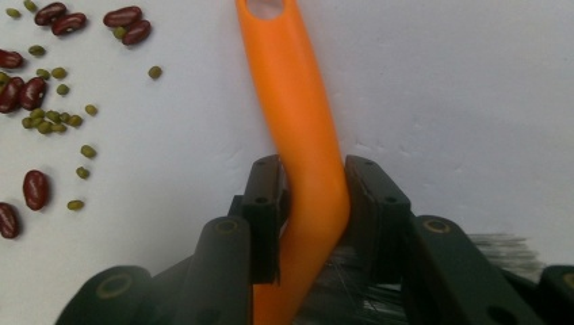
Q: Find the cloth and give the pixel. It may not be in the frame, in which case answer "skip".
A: skip
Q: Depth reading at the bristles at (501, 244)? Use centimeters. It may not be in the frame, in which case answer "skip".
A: 10.0 cm
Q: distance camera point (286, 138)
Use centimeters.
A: 8.6 cm
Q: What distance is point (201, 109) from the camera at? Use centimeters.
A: 12.0 cm
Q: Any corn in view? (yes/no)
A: no
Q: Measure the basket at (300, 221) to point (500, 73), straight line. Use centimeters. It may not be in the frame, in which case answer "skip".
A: skip
